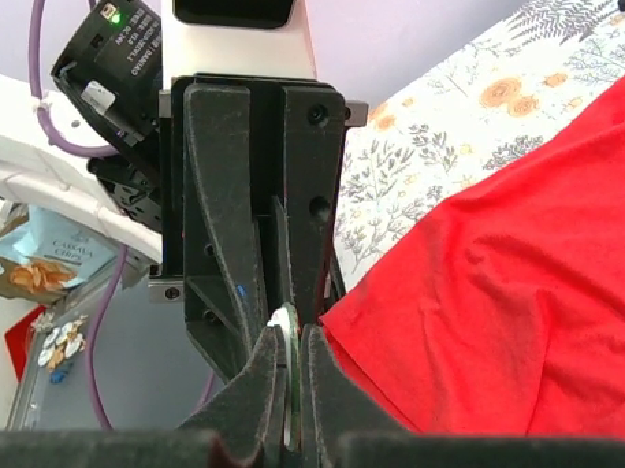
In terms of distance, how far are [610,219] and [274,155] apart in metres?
0.309

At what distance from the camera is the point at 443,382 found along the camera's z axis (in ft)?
1.300

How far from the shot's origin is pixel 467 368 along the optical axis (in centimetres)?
39.7

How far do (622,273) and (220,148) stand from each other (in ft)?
1.033

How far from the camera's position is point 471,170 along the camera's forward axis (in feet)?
1.734

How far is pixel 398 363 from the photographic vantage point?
437 mm

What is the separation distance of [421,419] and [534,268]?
0.143 metres

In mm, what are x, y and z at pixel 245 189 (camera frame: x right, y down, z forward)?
(-23, -15, 186)

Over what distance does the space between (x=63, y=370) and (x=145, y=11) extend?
2.156 ft

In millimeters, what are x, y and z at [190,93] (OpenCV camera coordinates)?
(-40, -46, 180)

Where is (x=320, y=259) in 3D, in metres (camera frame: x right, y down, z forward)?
(0.003, 0.009, 0.188)

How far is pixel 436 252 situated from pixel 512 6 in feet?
1.273

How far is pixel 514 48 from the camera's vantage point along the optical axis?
0.600m

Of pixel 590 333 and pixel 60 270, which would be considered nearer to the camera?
pixel 590 333

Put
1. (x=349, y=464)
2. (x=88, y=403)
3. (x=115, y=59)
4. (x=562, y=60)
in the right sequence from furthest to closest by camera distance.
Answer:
(x=88, y=403) → (x=562, y=60) → (x=115, y=59) → (x=349, y=464)

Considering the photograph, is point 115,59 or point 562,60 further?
point 562,60

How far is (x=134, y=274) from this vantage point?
808 mm

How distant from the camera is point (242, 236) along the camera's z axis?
0.182m

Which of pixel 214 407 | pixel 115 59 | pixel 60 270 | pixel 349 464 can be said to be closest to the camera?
pixel 349 464

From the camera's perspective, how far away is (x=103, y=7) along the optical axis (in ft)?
0.816

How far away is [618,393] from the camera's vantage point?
12.96 inches

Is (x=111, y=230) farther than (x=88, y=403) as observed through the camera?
No

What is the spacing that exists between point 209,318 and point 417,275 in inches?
11.42
